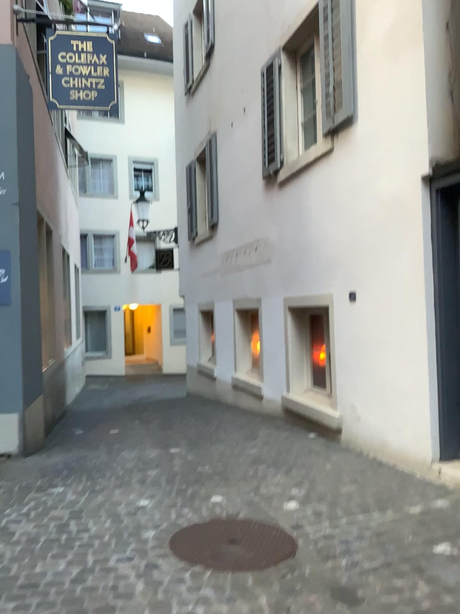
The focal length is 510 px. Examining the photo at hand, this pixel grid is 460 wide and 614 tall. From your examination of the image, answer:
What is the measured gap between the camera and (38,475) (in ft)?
13.2

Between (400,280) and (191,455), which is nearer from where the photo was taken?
(400,280)

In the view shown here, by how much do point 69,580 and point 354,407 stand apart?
2.96 meters

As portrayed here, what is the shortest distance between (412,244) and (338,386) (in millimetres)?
1728

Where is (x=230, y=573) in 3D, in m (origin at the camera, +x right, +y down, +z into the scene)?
(0.00, 1.31, 2.46)

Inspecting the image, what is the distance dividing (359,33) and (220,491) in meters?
3.94

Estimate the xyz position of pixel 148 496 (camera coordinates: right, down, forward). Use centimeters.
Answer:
(-56, 136, 357)

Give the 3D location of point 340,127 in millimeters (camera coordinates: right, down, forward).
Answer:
(1036, -1611, 4770)

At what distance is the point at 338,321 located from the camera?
16.1 feet

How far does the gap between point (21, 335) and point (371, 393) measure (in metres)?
3.16

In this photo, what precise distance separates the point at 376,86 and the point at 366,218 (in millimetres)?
1062

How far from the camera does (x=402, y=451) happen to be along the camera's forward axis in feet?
12.9

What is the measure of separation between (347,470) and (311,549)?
1.40 m

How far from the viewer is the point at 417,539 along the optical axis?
9.09ft

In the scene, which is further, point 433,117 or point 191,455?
point 191,455

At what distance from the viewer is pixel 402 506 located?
3.22 metres

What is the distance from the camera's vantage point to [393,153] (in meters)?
3.99

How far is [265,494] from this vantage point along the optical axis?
3641 millimetres

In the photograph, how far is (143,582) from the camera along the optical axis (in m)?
2.34

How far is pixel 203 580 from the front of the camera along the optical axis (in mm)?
2375
